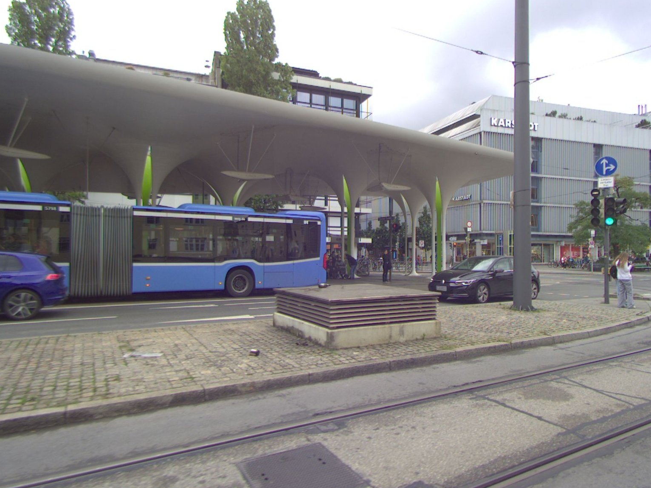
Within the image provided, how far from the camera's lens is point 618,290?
1162 centimetres

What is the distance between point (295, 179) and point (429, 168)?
38.2ft

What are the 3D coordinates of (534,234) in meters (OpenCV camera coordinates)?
(30.18, -1.33, 59.61)

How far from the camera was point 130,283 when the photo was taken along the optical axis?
12768 millimetres

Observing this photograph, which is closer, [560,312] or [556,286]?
[560,312]

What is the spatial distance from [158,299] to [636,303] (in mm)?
13834

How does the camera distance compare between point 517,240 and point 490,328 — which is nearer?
point 490,328

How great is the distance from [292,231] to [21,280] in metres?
10.4

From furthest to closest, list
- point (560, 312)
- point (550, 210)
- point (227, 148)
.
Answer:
point (550, 210)
point (227, 148)
point (560, 312)

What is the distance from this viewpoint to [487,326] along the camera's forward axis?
7.21 metres

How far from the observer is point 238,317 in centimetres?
835

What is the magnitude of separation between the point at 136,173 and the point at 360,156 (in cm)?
1189

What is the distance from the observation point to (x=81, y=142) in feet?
68.7

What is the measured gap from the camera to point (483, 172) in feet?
85.1

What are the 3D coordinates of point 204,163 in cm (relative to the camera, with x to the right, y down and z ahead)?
(-667, -427, 2331)

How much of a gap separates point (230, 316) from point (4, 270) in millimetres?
4771

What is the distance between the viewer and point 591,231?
37.0 meters

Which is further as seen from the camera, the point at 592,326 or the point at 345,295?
the point at 592,326

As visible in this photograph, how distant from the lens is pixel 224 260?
1417cm

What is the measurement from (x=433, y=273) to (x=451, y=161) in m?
6.99

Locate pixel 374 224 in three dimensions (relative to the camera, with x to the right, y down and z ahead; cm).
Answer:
(867, -322, 7303)

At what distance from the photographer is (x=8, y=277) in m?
8.83

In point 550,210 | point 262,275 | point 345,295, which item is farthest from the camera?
point 550,210
